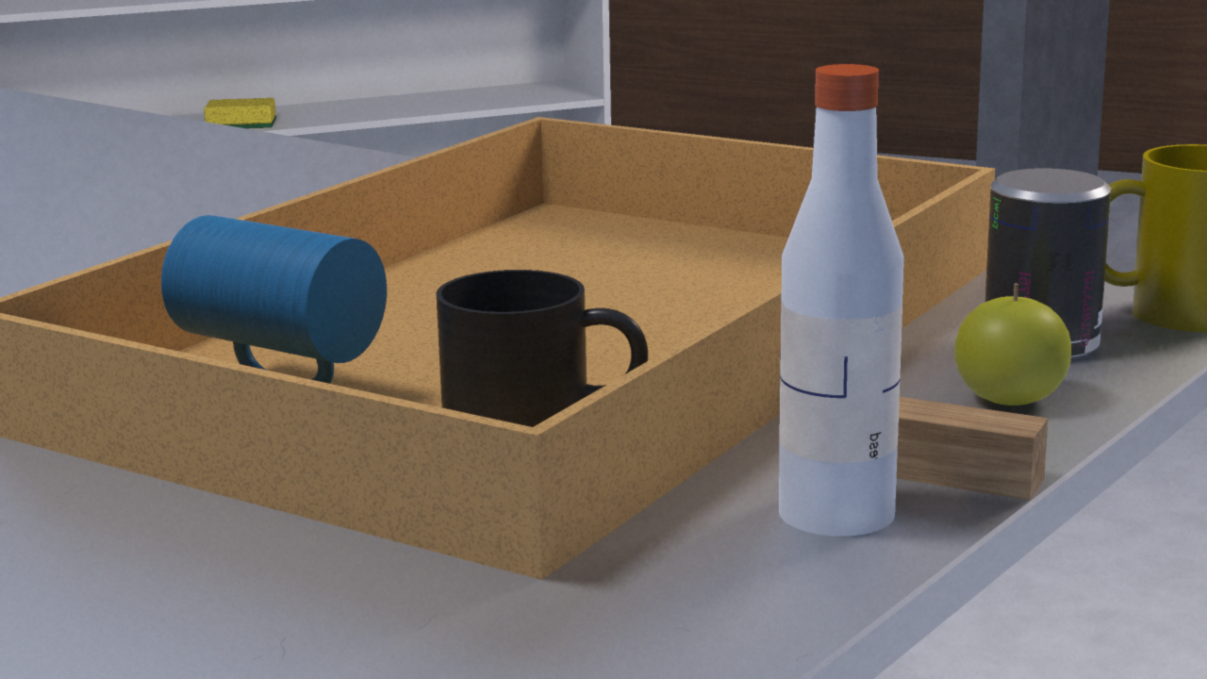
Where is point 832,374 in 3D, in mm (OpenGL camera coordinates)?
(112, -17, -906)

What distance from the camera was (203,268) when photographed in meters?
1.081

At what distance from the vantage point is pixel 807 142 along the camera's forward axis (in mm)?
4876

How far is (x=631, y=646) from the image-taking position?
0.828m

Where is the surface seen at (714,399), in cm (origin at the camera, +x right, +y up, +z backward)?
(6.1, -3.3, -102.0)

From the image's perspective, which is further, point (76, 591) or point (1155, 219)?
point (1155, 219)

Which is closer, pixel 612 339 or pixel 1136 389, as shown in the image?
pixel 1136 389

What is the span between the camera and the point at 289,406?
951 mm

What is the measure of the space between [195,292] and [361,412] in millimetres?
208

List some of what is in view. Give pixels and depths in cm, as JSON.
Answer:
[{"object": "mug", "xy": [520, 346], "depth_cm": 102.6}]

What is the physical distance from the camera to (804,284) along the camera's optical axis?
35.41 inches

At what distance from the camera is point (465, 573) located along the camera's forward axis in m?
0.901

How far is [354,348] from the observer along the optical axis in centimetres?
108.3

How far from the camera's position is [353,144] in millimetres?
2778

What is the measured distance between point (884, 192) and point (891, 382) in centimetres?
49.8

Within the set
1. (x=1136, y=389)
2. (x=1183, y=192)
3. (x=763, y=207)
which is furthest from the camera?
(x=763, y=207)

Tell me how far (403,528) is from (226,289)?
0.220 m

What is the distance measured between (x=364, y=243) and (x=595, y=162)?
47.6 cm
